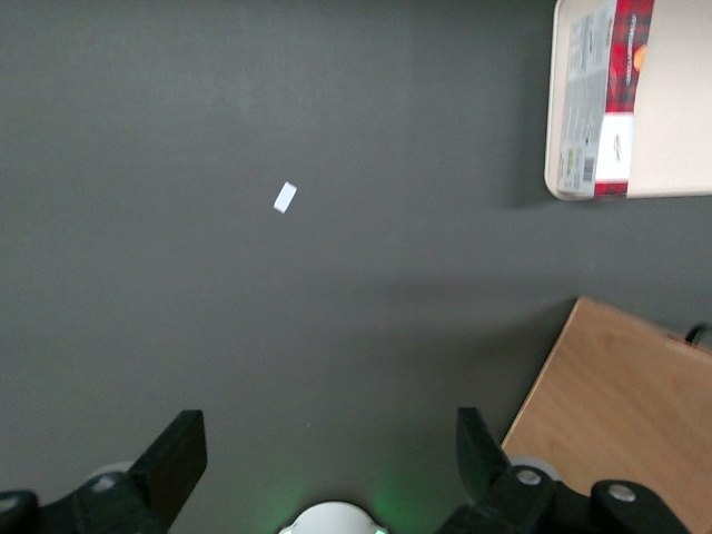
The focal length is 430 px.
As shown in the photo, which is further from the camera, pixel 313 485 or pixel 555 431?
pixel 313 485

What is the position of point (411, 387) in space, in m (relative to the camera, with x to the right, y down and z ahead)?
(0.079, 0.176, 0.661)

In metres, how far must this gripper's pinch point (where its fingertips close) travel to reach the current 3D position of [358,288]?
0.460

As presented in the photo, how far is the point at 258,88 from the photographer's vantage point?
55.6 cm

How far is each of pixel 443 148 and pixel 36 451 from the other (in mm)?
772

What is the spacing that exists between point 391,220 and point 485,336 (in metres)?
0.225

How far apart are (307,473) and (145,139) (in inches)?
21.81

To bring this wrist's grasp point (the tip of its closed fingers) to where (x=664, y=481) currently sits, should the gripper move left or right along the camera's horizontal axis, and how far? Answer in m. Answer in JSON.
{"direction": "right", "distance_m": 0.299}

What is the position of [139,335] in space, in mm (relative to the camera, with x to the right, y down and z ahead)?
(-324, 92, 633)

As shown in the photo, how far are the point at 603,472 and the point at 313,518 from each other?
0.448 m

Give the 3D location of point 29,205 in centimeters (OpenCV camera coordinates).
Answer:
(-45.1, -9.2, 58.6)

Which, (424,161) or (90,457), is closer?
(424,161)

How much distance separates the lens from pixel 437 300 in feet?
2.062

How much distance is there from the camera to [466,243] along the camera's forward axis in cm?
60.9

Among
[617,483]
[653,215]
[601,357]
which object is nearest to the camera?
[617,483]

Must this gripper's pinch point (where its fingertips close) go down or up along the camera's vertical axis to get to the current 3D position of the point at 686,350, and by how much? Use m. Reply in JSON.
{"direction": "down", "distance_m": 0.026}

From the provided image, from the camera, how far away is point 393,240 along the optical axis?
60.7cm

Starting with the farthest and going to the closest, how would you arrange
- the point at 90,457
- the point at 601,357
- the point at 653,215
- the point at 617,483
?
the point at 90,457 → the point at 653,215 → the point at 601,357 → the point at 617,483

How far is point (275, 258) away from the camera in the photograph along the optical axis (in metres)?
0.610

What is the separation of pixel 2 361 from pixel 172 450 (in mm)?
705

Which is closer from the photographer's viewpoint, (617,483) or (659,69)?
(617,483)

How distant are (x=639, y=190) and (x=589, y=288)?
150 millimetres

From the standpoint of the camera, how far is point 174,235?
1.966 feet

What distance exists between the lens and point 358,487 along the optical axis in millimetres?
703

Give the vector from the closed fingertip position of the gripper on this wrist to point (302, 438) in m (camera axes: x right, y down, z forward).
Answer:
(-0.078, 0.210, 0.516)

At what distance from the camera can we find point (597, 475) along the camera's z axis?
479mm

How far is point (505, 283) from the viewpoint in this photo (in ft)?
2.047
